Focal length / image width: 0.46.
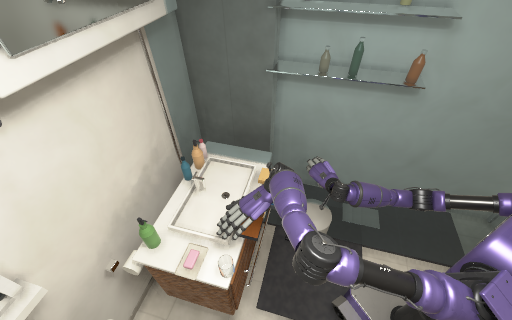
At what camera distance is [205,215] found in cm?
148.8

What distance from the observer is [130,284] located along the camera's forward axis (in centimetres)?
173.2

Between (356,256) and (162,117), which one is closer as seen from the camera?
(356,256)

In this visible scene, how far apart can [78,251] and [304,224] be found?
3.921 feet

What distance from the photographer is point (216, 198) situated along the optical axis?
5.179 feet

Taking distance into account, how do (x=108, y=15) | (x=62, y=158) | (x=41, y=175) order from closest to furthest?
(x=108, y=15) → (x=41, y=175) → (x=62, y=158)

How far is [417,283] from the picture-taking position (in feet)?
2.29

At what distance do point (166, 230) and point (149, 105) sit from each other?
2.627 feet

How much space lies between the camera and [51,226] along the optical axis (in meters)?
1.09

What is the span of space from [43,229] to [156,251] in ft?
1.70

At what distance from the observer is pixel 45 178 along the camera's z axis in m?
1.02

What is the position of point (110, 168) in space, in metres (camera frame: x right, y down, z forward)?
(-0.811, 0.047, 1.358)

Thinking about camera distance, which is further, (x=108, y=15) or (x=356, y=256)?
(x=108, y=15)

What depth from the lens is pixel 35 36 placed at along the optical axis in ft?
2.29

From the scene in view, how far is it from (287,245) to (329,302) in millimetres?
543

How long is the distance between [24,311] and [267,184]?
1.04 metres

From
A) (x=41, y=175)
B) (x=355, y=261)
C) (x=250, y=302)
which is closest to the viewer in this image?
(x=355, y=261)

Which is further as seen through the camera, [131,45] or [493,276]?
[131,45]

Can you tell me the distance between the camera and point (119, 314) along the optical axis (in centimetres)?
167.2

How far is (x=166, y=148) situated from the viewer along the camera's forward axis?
186.5 centimetres

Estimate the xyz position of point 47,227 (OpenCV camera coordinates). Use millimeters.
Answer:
(-915, 296, 1069)

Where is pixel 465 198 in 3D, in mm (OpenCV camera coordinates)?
(1030, 189, 1198)

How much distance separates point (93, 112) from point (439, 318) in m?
1.56
